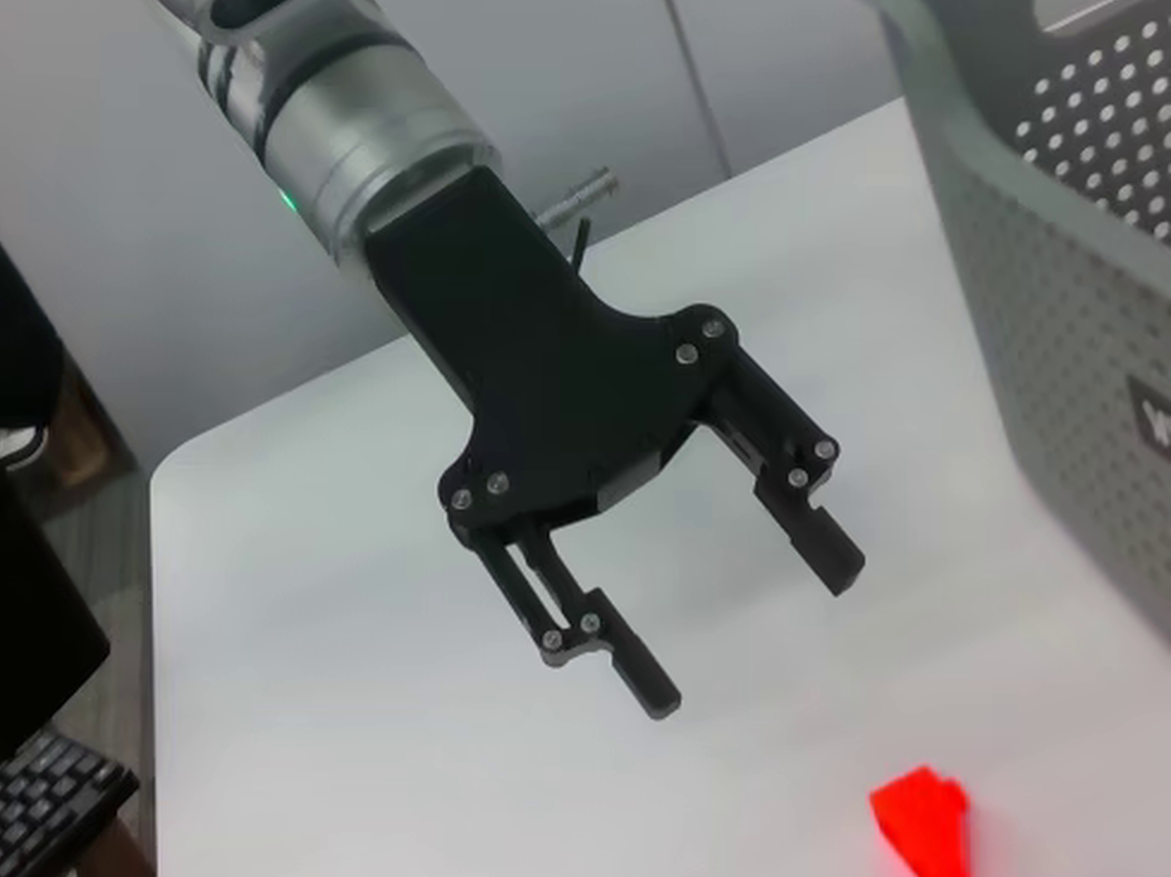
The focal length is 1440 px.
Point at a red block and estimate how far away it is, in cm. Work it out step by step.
Location: (918, 808)
Edge pixels: (899, 855), (963, 822)
Size in the image = √((963 - 899)² + (855 - 822)²) = 72 px
Actual size ≈ 1.9 cm
Distance = focal length × actual size / size in the image = 1440 × 1.9 / 72 = 38.0 cm
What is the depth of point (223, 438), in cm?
75.5
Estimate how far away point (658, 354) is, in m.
0.395
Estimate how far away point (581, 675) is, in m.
0.502
